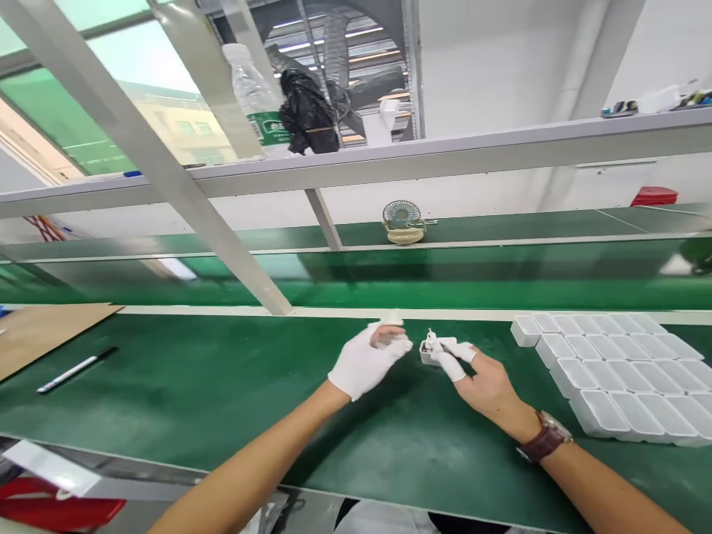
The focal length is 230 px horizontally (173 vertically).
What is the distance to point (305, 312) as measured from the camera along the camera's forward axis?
640 millimetres

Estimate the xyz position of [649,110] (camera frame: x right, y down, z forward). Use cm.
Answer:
(40.5, -28.8, 26.1)

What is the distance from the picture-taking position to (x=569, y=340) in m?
0.350

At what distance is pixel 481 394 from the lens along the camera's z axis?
0.879 ft

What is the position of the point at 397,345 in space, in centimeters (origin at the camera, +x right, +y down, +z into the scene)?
(5.8, 14.2, 30.7)

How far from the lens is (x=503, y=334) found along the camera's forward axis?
1.475 feet

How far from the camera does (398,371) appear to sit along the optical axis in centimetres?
42.3

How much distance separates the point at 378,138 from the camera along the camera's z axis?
15.38 inches

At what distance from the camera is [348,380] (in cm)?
30.5

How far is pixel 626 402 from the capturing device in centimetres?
25.2

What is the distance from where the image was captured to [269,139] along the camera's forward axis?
1.374 feet
